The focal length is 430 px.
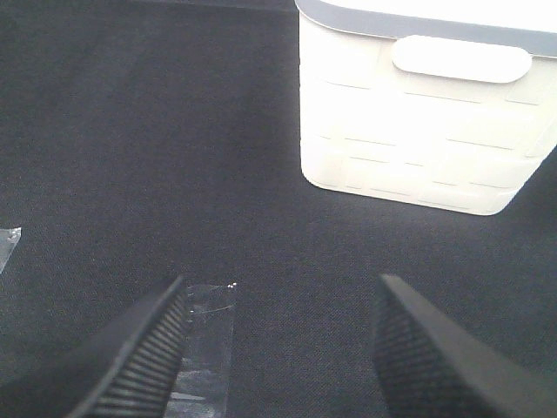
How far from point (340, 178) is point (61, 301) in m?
0.28

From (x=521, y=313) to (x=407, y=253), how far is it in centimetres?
10.5

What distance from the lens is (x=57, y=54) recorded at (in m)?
0.59

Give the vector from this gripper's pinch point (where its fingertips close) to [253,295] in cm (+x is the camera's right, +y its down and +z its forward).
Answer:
(-2.2, 5.7, 26.0)

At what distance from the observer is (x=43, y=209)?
431 millimetres

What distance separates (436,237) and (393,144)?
10.8cm

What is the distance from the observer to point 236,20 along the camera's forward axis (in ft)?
2.19

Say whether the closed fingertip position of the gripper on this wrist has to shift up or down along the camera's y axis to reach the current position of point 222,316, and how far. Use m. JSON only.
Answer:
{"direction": "down", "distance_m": 0.072}

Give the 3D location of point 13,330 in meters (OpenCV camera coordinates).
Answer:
(-0.213, 0.110, 0.354)

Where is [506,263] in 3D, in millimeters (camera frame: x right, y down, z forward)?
(213, 65, 411)

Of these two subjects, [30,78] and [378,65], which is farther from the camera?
[30,78]

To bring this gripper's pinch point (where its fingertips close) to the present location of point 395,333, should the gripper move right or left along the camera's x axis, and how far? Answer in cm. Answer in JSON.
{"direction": "right", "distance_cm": 2.7}

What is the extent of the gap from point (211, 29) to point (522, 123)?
46.2 cm

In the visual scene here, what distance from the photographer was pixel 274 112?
0.54m

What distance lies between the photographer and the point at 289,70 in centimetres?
59.1

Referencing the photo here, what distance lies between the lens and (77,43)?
2.007ft

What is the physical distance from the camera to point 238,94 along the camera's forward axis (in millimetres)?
556

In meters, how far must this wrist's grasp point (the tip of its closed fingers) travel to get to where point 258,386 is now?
0.24

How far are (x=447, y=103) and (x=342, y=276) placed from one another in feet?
0.56

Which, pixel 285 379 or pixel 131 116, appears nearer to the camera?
pixel 285 379

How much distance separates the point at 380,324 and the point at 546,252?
385 millimetres

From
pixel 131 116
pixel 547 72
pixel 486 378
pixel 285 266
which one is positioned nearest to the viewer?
pixel 486 378

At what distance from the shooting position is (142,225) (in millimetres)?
423

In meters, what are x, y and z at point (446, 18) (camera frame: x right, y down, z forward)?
(0.109, -0.114, 0.286)

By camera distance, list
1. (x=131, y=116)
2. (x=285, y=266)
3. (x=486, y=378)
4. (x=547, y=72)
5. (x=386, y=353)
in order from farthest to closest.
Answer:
(x=131, y=116), (x=285, y=266), (x=547, y=72), (x=386, y=353), (x=486, y=378)

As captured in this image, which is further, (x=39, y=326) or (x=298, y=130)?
(x=298, y=130)

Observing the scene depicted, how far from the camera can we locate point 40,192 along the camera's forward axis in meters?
0.45
